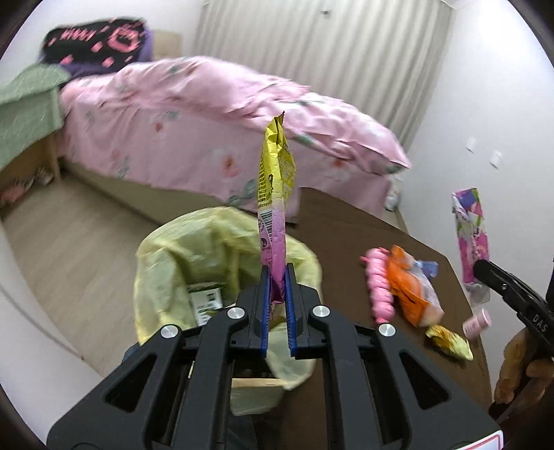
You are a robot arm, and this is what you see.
The depth at the green packet at (205, 301) is 34 cm.
The segment joining the orange wrapper at (411, 294) and the point at (435, 144) has a length of 180 cm.
The estimated depth of the open yellow trash bag at (194, 249) from the camera is 30 cm.
Relative to the camera, the pink caterpillar toy at (379, 287) sits at a depth of 28 cm.
Between the point at (93, 258) and the brown table at (346, 235), the one lying at greater depth is the point at (93, 258).
The depth of the pink bed at (207, 131) is 58 cm.
Comparing the point at (329, 297) and the point at (310, 252), the smaller distance from the camera belongs to the point at (329, 297).
